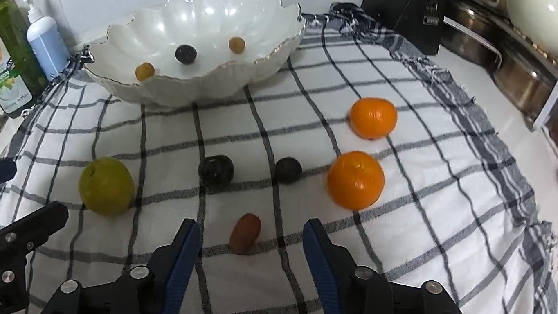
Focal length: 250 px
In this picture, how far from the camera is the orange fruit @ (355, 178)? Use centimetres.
About 16.6 centimetres from the camera.

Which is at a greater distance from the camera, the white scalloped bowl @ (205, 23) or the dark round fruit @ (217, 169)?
The white scalloped bowl is deeper.

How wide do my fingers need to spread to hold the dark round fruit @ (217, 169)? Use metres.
Something like 0.028 metres.

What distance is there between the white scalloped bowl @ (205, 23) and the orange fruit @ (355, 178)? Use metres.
Roughly 0.344 metres.

